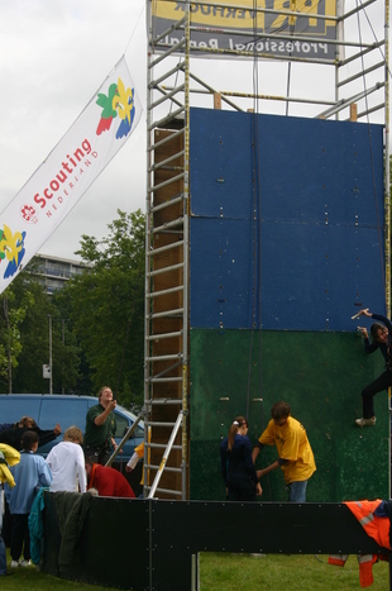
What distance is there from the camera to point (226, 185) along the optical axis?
1189cm

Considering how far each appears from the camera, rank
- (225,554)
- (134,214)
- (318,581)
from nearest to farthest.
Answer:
(318,581) → (225,554) → (134,214)

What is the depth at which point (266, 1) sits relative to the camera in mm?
13269

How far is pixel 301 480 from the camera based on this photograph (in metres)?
11.0

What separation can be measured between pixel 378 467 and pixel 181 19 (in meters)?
6.63

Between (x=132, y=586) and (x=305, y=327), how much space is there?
454 cm

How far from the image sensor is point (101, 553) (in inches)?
354

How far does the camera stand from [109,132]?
1232 cm

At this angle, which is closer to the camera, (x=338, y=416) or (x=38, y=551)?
(x=38, y=551)

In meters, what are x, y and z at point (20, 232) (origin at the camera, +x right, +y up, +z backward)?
(-2.24, 0.81, -11.71)

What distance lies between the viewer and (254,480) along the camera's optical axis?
36.3 feet

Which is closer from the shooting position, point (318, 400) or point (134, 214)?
point (318, 400)

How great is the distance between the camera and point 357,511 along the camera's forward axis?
850cm

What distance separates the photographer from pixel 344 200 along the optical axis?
12.3 m

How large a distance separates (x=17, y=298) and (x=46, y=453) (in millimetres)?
60859

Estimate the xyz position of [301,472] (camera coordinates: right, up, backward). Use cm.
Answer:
(129, -217, -1105)

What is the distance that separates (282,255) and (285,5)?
3.94m

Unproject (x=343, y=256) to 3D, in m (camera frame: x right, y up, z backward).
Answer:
(1.97, 0.53, -12.18)

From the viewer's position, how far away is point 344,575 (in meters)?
9.84

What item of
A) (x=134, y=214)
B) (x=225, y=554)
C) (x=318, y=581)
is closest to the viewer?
(x=318, y=581)

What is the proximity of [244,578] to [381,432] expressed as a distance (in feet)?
11.1

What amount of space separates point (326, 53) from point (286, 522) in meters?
7.96
